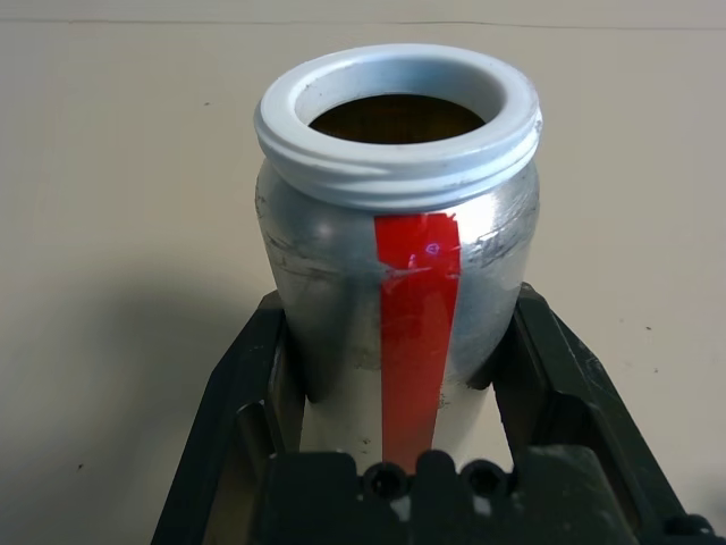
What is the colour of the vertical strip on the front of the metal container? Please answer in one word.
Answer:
Red
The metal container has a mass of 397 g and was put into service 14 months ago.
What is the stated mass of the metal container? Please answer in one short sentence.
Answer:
The metal container has a stated mass of 397 g.
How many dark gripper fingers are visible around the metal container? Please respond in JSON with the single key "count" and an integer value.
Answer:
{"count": 2}
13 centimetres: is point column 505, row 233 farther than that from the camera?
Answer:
No
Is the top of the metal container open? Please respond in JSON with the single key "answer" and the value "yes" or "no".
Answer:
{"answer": "yes"}
